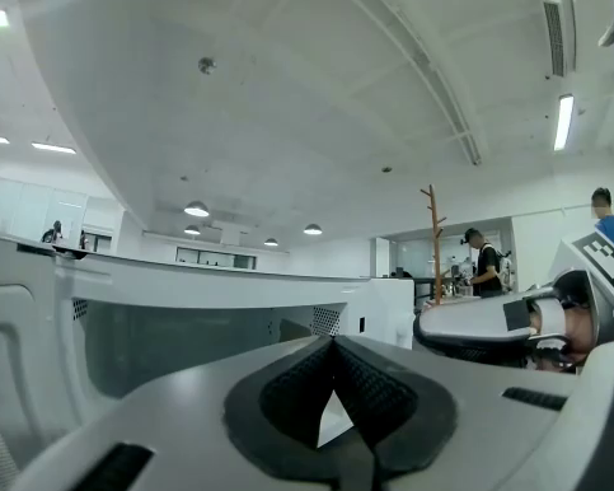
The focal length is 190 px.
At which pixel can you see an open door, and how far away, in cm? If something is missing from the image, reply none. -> 179,340, 31.9 cm
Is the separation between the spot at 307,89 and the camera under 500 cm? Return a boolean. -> True
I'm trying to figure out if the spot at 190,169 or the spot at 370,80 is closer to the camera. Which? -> spot at 370,80
